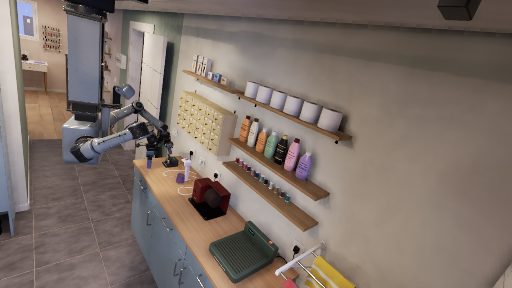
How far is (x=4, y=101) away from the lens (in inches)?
83.71

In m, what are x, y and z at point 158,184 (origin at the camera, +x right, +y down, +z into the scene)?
(-0.844, 0.350, 2.033)

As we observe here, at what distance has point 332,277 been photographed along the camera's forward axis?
1168 mm

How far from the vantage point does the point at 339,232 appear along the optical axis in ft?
4.192

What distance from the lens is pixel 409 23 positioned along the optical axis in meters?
0.948

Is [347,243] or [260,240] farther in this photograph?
[260,240]

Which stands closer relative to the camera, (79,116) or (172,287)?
(79,116)

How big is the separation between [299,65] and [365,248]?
3.488ft

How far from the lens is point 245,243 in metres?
1.566

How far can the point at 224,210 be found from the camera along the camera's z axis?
187.2 centimetres

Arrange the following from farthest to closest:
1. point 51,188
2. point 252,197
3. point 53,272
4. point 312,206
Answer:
point 51,188
point 53,272
point 252,197
point 312,206

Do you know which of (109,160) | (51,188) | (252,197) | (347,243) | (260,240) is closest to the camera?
(347,243)

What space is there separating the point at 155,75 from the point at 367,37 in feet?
7.709

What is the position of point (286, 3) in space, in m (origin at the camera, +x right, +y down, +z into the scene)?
(0.144, -0.666, 1.113)

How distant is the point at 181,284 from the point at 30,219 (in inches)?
79.97

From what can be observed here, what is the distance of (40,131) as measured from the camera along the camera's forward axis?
4.246 metres

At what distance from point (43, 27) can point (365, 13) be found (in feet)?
25.859

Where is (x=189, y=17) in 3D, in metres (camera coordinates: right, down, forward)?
(-0.666, -1.267, 2.355)

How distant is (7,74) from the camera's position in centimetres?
207.2

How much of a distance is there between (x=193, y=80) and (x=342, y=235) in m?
1.916

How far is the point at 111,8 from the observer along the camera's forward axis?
1287 millimetres

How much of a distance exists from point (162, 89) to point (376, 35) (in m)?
2.541

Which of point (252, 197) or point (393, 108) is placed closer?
point (393, 108)
